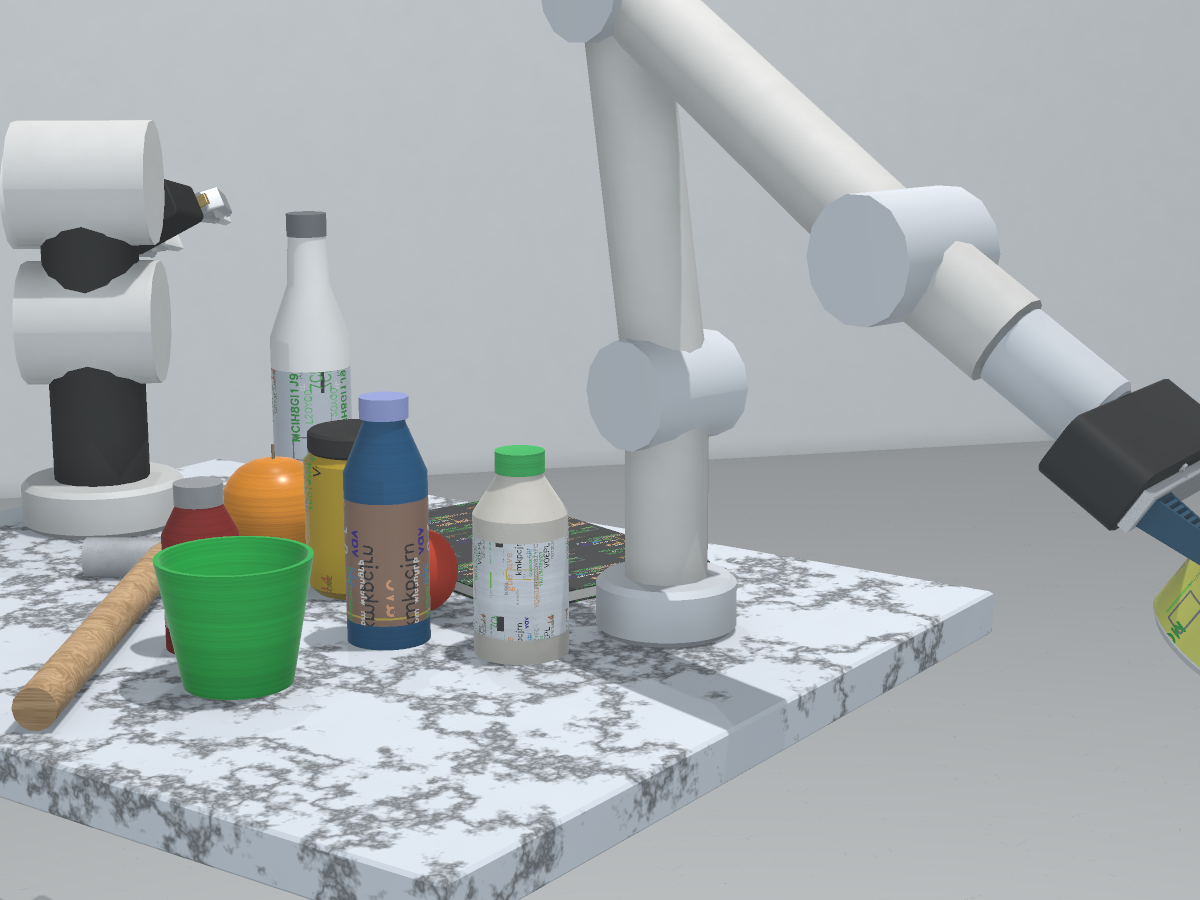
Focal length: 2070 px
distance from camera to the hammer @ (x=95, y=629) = 4 feet.
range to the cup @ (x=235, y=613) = 4 feet.
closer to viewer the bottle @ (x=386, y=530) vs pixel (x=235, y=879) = The bottle @ (x=386, y=530).
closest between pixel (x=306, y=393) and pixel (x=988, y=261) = Pixel (x=988, y=261).
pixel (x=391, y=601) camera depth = 4 feet.
